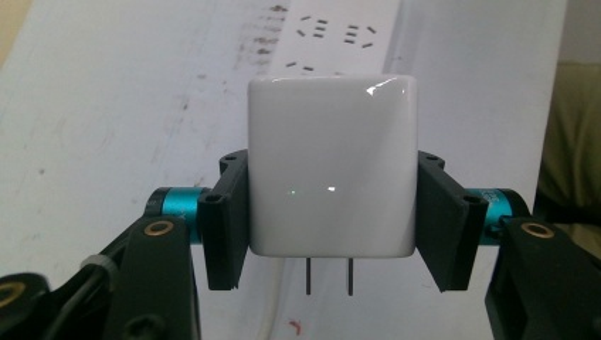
[request] Order the glossy white plug adapter at <332, 123> and the power strip at <339, 31> by distance to the camera: which is closest?
[reply] the glossy white plug adapter
[request] What's the glossy white plug adapter at <332, 123>'s width, in cm?
[reply] 4.8 centimetres
